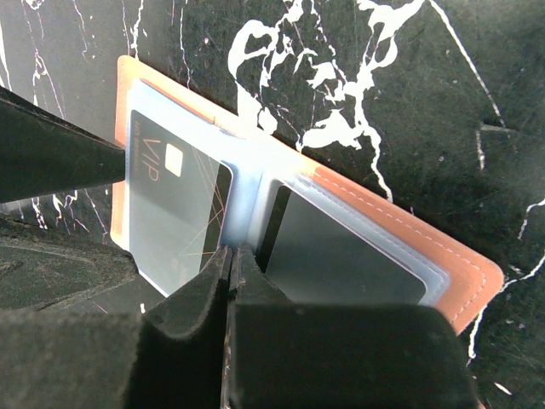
**I need to center on the black credit card at x=180, y=181. Shift left or right?**
Left.

**Is it a move to the right to line the TCP up with the card holder at x=460, y=276?**
Yes.

**camera to the card holder at x=460, y=276 distance pls**
9.5 cm.

**Along the approach direction, how far is the black credit card at x=180, y=181 past the fingertips?**
1.8 cm.

